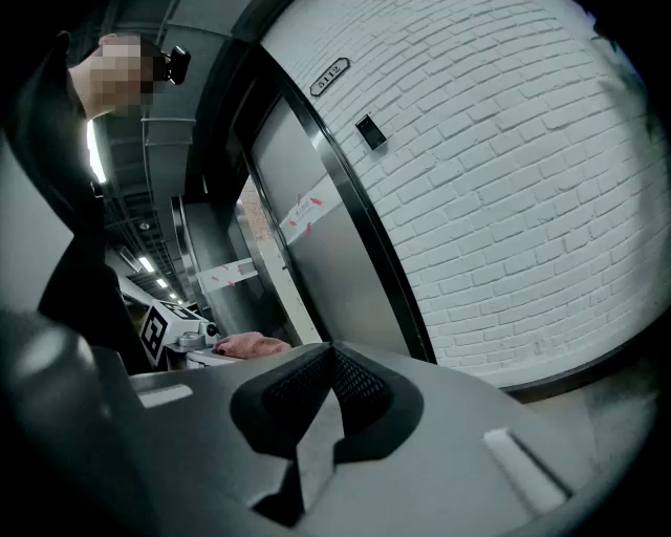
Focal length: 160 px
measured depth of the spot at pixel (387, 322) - 29.3 in
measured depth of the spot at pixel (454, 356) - 18.0 in
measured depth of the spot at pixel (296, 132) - 34.5 in
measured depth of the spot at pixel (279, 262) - 55.9 in
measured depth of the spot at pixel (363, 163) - 22.0 in
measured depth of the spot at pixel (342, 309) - 37.9 in
